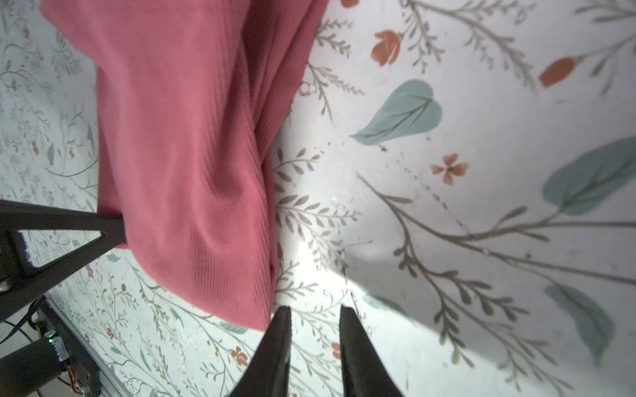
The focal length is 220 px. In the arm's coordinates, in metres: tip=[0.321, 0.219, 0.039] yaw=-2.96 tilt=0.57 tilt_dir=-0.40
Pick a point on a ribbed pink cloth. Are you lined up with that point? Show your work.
Ribbed pink cloth: at (202, 64)
Where the gripper would land: (335, 289)
Offset right in the picture ≈ -0.046 m
Offset up in the picture ≈ 0.099 m
Picture right, in the arm's axes = (cos(yaw), sin(yaw)) = (cos(-2.96), sin(-2.96)) = (-0.984, -0.181)
Picture up, in the arm's axes = (-sin(yaw), cos(yaw)) = (0.181, -0.984)
Move = offset right × picture right + offset up × picture up = -0.046 × (-0.984, -0.181) + 0.099 × (0.181, -0.984) = (0.063, -0.089) m
Goal = tip + move = (0.321, 0.219) + (0.063, -0.089) = (0.384, 0.130) m
Length of the move = √(0.063² + (-0.089)²) = 0.109 m
Lined up (within 0.02 m)? 0.109 ≥ 0.02, so no
